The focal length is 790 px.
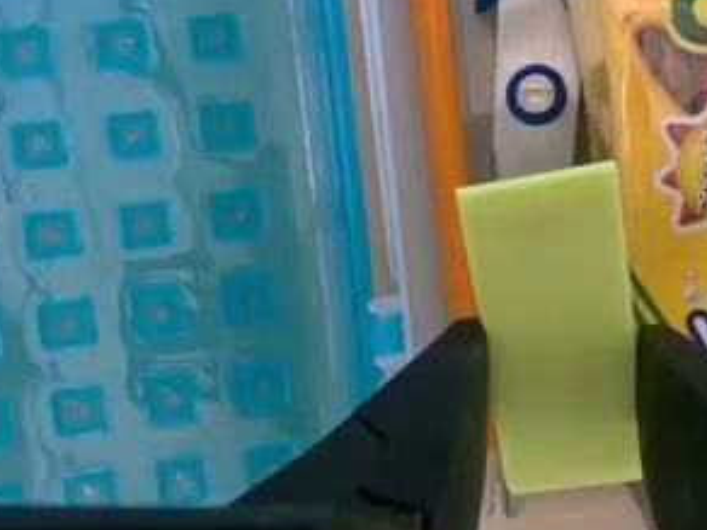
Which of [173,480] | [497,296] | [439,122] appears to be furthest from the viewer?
[173,480]

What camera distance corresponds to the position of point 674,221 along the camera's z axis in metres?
0.11

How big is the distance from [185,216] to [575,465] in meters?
0.09

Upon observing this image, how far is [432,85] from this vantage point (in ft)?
0.46

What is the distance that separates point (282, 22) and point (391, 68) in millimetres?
25

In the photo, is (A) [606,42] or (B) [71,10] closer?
(A) [606,42]

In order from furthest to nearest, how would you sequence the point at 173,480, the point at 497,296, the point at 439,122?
the point at 173,480
the point at 439,122
the point at 497,296

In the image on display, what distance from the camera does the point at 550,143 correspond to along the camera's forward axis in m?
0.14

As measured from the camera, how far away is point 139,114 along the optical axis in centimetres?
15.6

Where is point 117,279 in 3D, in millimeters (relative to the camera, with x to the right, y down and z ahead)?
(-44, 3, 160)

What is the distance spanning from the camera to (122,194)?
0.517ft

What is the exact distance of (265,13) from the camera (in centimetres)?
15.1

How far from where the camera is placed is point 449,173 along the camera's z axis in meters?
0.14

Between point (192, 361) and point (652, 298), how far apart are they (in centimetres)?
8.9

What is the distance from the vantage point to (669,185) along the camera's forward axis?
11.1 cm

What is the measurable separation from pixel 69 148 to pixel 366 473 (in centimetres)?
11.3

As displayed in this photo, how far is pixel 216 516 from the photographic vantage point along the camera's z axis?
3.9 cm

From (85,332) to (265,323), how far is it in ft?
0.11

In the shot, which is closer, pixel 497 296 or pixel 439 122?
pixel 497 296

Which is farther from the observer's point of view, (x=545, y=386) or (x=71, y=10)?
(x=71, y=10)

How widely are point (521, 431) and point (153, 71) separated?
97 millimetres

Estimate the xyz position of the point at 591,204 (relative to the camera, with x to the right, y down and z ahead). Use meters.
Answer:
(0.030, -0.008, 0.095)

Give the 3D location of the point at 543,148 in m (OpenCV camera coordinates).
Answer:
(0.035, -0.021, 0.141)
